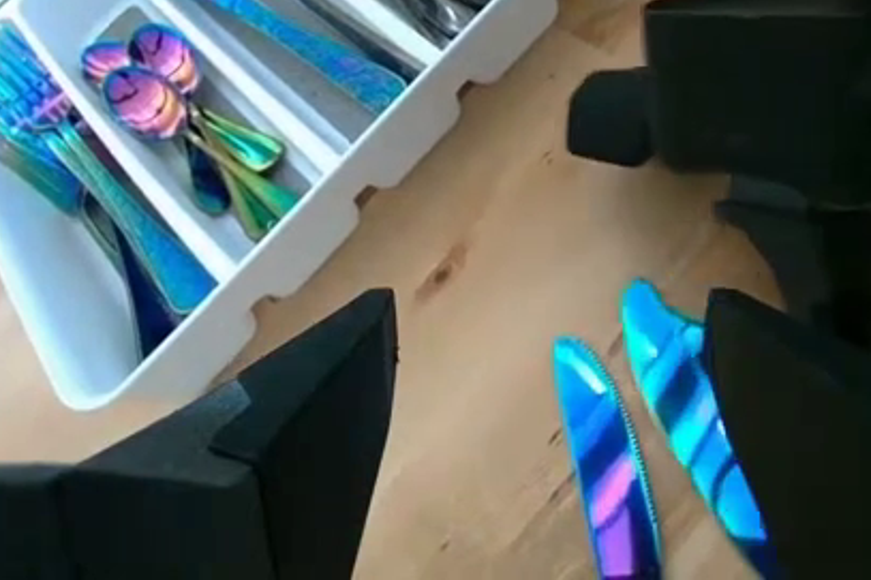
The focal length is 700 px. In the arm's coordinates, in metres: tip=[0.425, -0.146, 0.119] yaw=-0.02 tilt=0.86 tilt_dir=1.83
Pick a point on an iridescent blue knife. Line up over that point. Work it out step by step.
Iridescent blue knife: pixel (610, 474)
Going straight down, the gripper lands at: (648, 433)
Offset right in the picture ~ -0.013 m
Offset up in the picture ~ -0.011 m
Picture right, in the arm's axes = (cos(yaw), sin(yaw)) = (cos(-0.02), sin(-0.02)) = (1.000, -0.020)
Picture up, in the arm's axes = (-sin(yaw), cos(yaw)) = (0.020, 1.000)
Move = offset right * picture right + offset up * picture up = -0.013 * (1.000, -0.020) + (-0.011) * (0.020, 1.000) = (-0.013, -0.011) m
Target = tip + move = (0.425, -0.146) + (-0.013, -0.011) = (0.412, -0.157) m
Length of the move = sqrt((-0.013)**2 + (-0.011)**2) = 0.017 m
Lined up before moving (within 0.02 m)? 0.017 < 0.02, so yes
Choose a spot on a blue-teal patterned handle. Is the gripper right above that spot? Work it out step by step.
Blue-teal patterned handle: pixel (182, 281)
Going straight down, the gripper lands at: (648, 433)
Offset right in the picture ~ -0.176 m
Offset up in the picture ~ 0.064 m
Picture right, in the arm's axes = (cos(yaw), sin(yaw)) = (cos(-0.02), sin(-0.02)) = (1.000, -0.020)
Picture up, in the arm's axes = (-sin(yaw), cos(yaw)) = (0.020, 1.000)
Move = offset right * picture right + offset up * picture up = -0.176 * (1.000, -0.020) + 0.064 * (0.020, 1.000) = (-0.175, 0.068) m
Target = tip + move = (0.425, -0.146) + (-0.175, 0.068) = (0.250, -0.078) m
Length of the move = sqrt((-0.175)**2 + 0.068**2) = 0.188 m
Lined up (within 0.02 m)? 0.188 >= 0.02, so no
